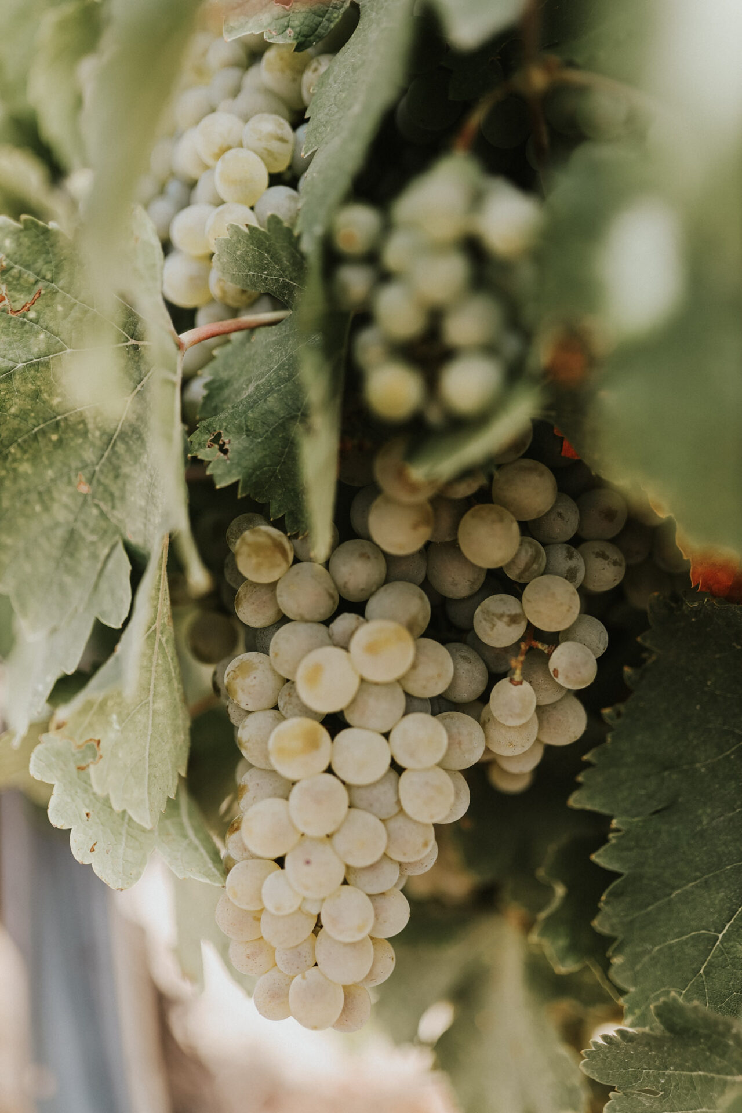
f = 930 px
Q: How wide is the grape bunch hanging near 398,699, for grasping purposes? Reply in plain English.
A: Around 8 centimetres, I'd say.
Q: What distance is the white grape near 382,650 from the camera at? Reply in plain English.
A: The camera is 21 centimetres from the white grape near 382,650.
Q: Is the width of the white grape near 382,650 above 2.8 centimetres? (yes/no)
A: no
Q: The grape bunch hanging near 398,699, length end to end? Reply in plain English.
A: Maybe 15 centimetres.
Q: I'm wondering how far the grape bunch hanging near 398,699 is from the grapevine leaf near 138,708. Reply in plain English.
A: About 7 centimetres apart.
